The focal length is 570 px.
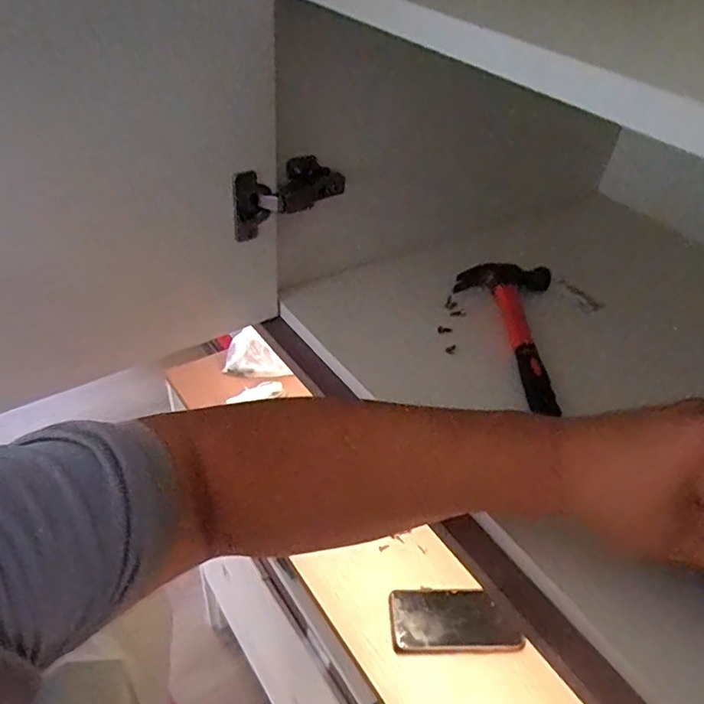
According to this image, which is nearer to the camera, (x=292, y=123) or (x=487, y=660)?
(x=292, y=123)

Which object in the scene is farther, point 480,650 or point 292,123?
point 480,650

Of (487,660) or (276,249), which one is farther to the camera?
(487,660)

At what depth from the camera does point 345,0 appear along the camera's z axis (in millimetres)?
461

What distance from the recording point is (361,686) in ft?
2.793

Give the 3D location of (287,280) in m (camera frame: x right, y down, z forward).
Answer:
(-0.068, -0.075, 0.596)

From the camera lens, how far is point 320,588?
76.7 centimetres

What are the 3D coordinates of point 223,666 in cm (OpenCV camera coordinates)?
(-37.7, 92.6, 167.7)

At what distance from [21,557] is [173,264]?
29.0 centimetres

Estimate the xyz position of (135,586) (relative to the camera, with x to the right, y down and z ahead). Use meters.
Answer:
(-0.126, 0.136, 0.332)

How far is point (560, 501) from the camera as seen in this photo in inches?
12.86

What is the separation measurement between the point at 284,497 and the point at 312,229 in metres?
0.302

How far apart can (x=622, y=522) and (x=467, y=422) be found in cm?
10.4

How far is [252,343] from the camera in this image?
1090 millimetres

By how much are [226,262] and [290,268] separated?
7.7cm

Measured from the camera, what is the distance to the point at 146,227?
0.443 metres

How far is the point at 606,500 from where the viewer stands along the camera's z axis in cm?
31.1

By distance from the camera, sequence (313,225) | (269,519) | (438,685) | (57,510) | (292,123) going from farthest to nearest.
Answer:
(438,685) → (313,225) → (292,123) → (269,519) → (57,510)

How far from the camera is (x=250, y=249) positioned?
53.5 centimetres

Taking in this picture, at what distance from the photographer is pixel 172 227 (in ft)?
1.506

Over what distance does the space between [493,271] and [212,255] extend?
0.317m

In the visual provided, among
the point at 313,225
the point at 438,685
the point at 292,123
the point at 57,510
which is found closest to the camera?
the point at 57,510

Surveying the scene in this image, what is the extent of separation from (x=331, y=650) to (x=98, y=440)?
28.14 inches
